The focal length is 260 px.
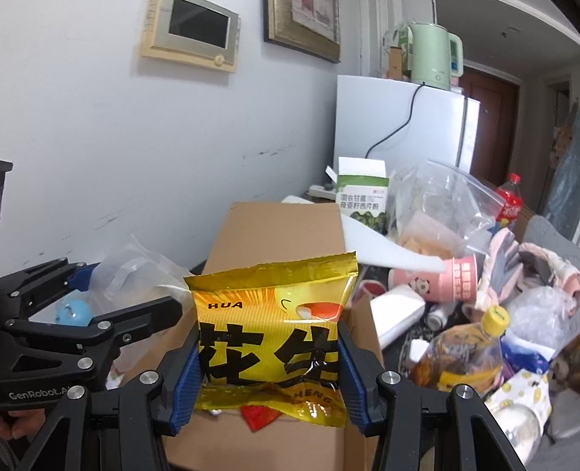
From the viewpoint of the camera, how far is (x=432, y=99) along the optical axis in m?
0.682

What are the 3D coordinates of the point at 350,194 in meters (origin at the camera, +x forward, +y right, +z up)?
(0.612, 0.146, 0.099)

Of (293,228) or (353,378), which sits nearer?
(353,378)

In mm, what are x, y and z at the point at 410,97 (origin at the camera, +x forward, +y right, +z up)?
(719, 402, 461)

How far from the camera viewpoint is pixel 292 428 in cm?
27.0

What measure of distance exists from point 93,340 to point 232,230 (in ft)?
1.303

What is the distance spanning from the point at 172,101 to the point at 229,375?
485 millimetres

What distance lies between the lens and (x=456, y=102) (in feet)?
2.128

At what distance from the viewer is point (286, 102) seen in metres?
0.731

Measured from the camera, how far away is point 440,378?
212 millimetres

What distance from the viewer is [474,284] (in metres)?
0.366

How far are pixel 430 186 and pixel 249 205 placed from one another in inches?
14.81

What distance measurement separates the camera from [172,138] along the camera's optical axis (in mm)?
443

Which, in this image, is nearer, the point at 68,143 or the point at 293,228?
the point at 68,143

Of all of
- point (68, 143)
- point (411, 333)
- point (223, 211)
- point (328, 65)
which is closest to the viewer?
point (68, 143)

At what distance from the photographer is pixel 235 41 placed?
44.9 cm

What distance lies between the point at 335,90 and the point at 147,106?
870 mm

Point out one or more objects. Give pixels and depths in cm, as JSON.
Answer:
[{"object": "yellow packet", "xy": [271, 332], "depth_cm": 9.1}]
